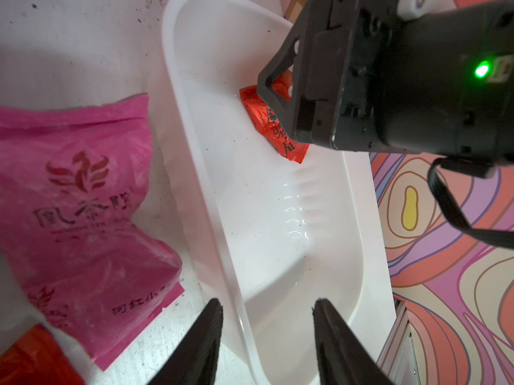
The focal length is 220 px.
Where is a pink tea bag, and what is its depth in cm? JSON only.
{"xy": [53, 170], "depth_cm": 10.0}
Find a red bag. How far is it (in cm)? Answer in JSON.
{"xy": [293, 150], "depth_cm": 23.6}
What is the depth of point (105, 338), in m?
0.104
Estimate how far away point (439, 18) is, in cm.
9.0
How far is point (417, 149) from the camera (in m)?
0.108
